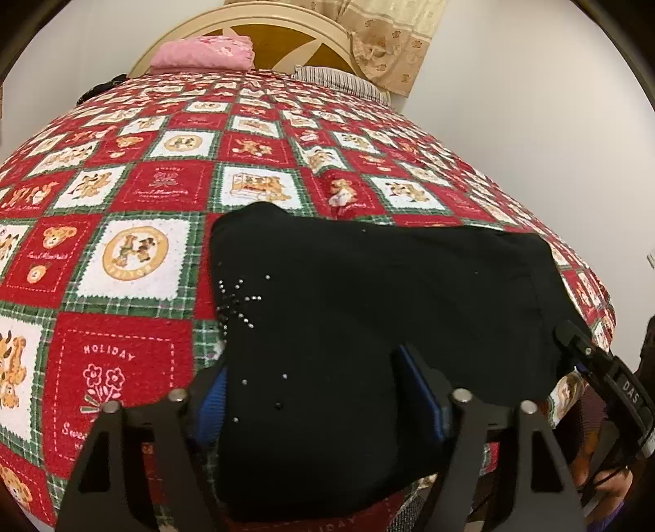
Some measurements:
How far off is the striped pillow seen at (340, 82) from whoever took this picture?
Maybe 1.140 metres.
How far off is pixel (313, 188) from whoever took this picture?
Maybe 0.246 metres.
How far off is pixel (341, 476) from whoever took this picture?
Maybe 0.071 metres.
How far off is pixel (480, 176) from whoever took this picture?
Maybe 0.678 metres.
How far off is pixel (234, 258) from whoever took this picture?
Maybe 0.125 metres.
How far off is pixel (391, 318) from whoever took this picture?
Maybe 0.119 metres.
